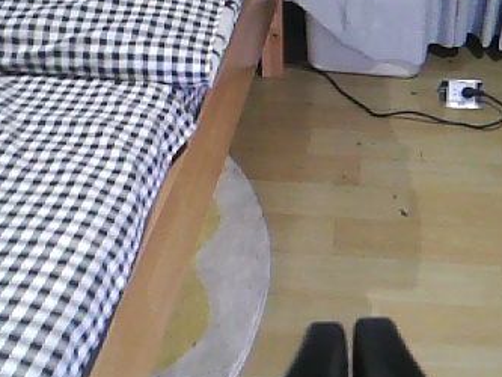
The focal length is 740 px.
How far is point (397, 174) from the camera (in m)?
1.812
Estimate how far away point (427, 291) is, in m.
1.471
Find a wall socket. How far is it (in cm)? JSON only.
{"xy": [453, 95], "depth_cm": 212.5}
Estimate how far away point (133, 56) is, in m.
1.068
